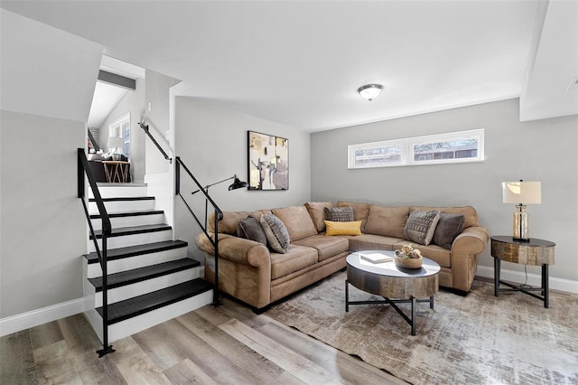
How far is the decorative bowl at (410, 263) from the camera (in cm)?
245.9
